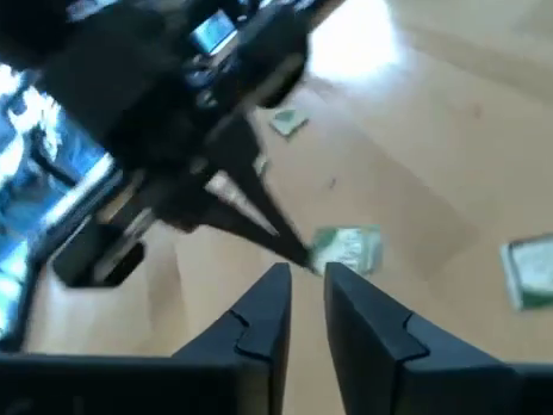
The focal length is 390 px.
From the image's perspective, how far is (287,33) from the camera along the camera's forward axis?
8.00 inches

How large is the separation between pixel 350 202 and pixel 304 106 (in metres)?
0.169

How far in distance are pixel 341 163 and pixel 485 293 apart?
17.2 centimetres

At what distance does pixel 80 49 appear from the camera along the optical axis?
0.162 m

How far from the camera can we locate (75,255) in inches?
7.54

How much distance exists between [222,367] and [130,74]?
15.9cm

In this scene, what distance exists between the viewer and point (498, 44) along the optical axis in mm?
328

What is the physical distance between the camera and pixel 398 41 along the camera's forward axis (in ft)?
1.360

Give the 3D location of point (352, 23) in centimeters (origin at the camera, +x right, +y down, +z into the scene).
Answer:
(9.5, -23.2, 49.3)

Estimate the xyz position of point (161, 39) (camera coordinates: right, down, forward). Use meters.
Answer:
(-0.051, -0.074, 0.168)

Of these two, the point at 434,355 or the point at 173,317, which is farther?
the point at 173,317

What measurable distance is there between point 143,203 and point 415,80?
28.2 centimetres

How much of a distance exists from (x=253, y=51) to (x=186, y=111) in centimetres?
4.7

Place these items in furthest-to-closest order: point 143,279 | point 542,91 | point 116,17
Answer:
point 143,279
point 542,91
point 116,17

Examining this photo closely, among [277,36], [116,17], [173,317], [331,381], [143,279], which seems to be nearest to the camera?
[116,17]

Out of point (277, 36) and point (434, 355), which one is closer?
point (434, 355)

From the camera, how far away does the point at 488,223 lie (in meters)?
0.247

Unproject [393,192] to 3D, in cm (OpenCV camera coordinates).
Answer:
(9.1, -1.1, 30.4)

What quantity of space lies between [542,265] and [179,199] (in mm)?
198

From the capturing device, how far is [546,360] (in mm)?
190

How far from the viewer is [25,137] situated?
2167 millimetres

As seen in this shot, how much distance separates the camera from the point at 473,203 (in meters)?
0.260

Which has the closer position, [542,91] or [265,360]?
[265,360]
